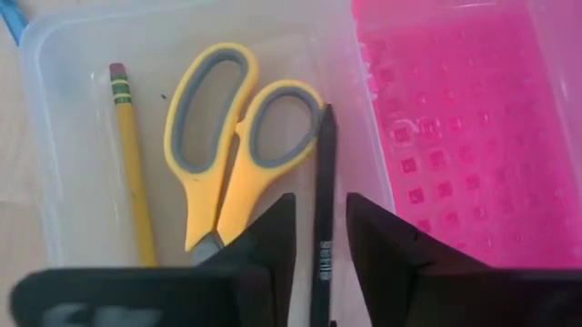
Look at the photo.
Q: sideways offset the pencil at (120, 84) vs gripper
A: Left: 9.3 centimetres.
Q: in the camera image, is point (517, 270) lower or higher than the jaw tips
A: Lower.
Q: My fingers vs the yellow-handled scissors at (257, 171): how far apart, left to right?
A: Left: 2.6 centimetres.
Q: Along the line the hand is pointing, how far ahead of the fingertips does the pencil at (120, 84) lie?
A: About 5.1 centimetres.
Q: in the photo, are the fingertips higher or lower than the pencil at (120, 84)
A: Lower.
